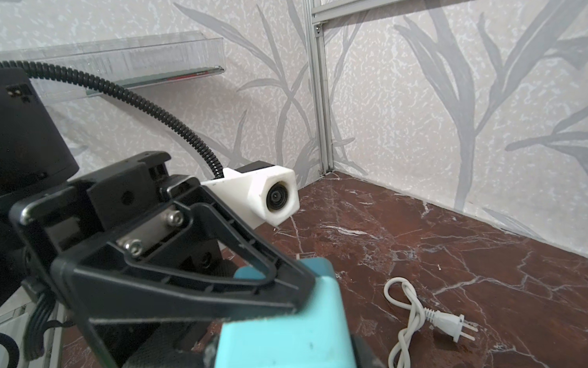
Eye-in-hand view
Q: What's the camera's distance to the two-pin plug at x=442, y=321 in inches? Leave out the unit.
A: 13.2
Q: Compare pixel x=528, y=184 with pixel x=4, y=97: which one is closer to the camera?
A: pixel x=4, y=97
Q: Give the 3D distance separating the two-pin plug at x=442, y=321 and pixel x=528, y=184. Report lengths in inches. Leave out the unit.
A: 12.1
